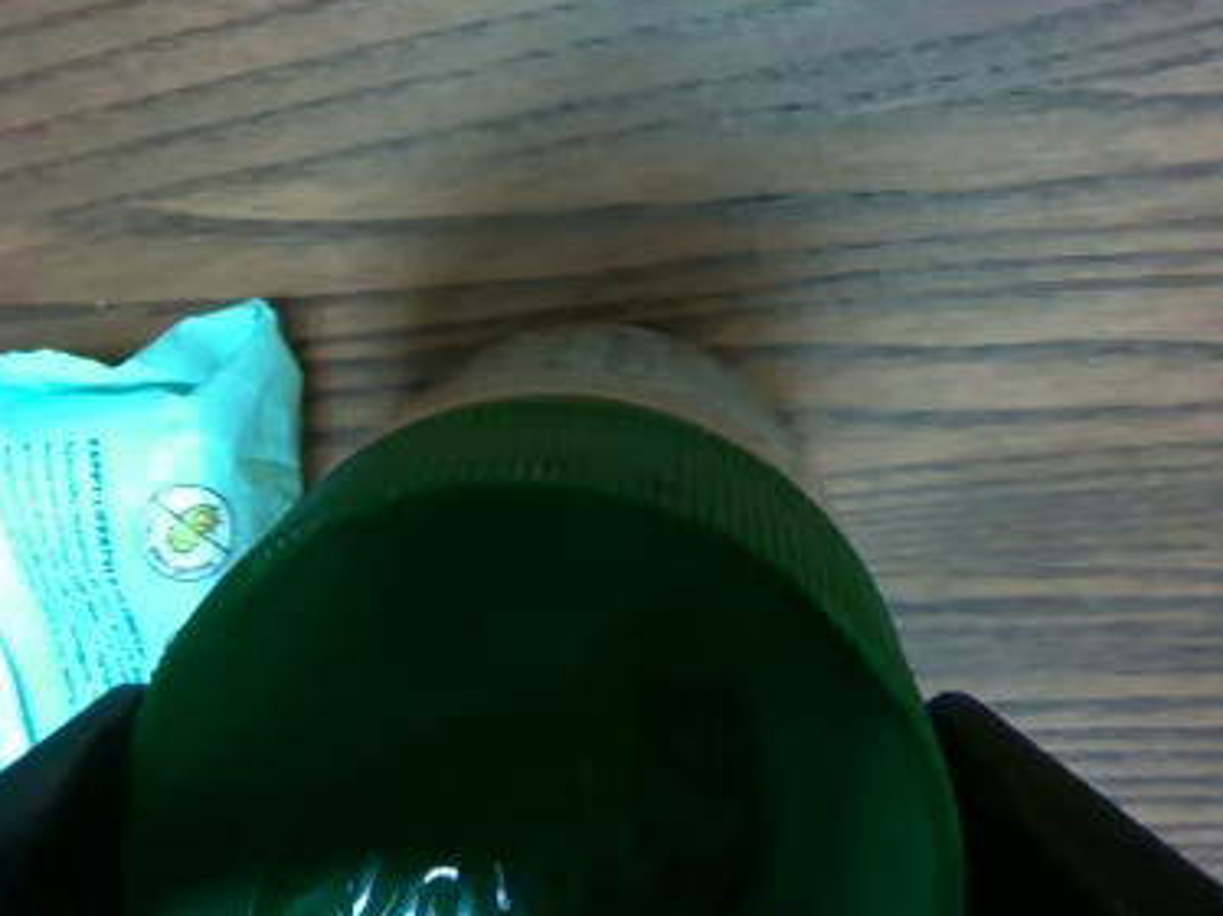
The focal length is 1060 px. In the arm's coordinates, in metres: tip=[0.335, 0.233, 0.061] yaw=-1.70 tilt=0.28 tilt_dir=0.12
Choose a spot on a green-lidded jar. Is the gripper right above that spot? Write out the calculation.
Green-lidded jar: at (534, 724)
Where the gripper would land: (554, 748)
Error right in the image ≈ 0.000 m
Error up in the image ≈ 0.011 m
Image right, in the arm's axes = (cos(yaw), sin(yaw)) = (cos(-1.70), sin(-1.70)) = (-0.129, -0.992)
Image up, in the arm's axes = (-sin(yaw), cos(yaw)) = (0.992, -0.129)
Move = error right × image right + error up × image up = 0.000 × (-0.129, -0.992) + 0.011 × (0.992, -0.129) = (0.011, -0.001) m
Goal = tip + move = (0.335, 0.233) + (0.011, -0.001) = (0.346, 0.232) m
Length of the move = √(0.011² + (-0.001)²) = 0.011 m
Lined up (within 0.02 m)? 0.011 < 0.02, so yes
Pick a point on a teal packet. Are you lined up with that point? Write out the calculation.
Teal packet: at (47, 489)
Where the gripper would land: (554, 748)
Error right in the image ≈ -0.072 m
Error up in the image ≈ 0.010 m
Image right, in the arm's axes = (cos(yaw), sin(yaw)) = (cos(-1.70), sin(-1.70)) = (-0.129, -0.992)
Image up, in the arm's axes = (-sin(yaw), cos(yaw)) = (0.992, -0.129)
Move = error right × image right + error up × image up = -0.072 × (-0.129, -0.992) + 0.010 × (0.992, -0.129) = (0.019, 0.070) m
Goal = tip + move = (0.335, 0.233) + (0.019, 0.070) = (0.354, 0.303) m
Length of the move = √(0.019² + 0.070²) = 0.073 m
Lined up (within 0.02 m)? 0.073 ≥ 0.02, so no
